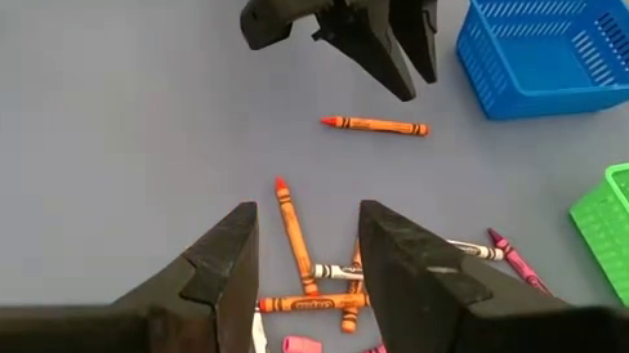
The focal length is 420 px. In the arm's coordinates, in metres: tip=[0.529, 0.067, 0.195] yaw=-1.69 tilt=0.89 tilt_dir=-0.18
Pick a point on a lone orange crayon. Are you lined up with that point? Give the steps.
Lone orange crayon: at (375, 126)
Where the gripper would land, going straight down: (261, 331)
Gap right in the image ≈ 0.094 m
Gap up in the image ≈ 0.160 m
Image right, in the arm's axes = (cos(yaw), sin(yaw)) = (cos(-1.69), sin(-1.69)) = (-0.119, -0.993)
Image up, in the arm's axes = (-sin(yaw), cos(yaw)) = (0.993, -0.119)
Move = gap right × image right + gap up × image up = 0.094 × (-0.119, -0.993) + 0.160 × (0.993, -0.119) = (0.148, -0.112) m
New position = tip + move = (0.529, 0.067) + (0.148, -0.112) = (0.677, -0.045) m
Distance to move = √(0.148² + (-0.112)²) = 0.186 m
Lined up (within 0.02 m)? 0.186 ≥ 0.02, so no
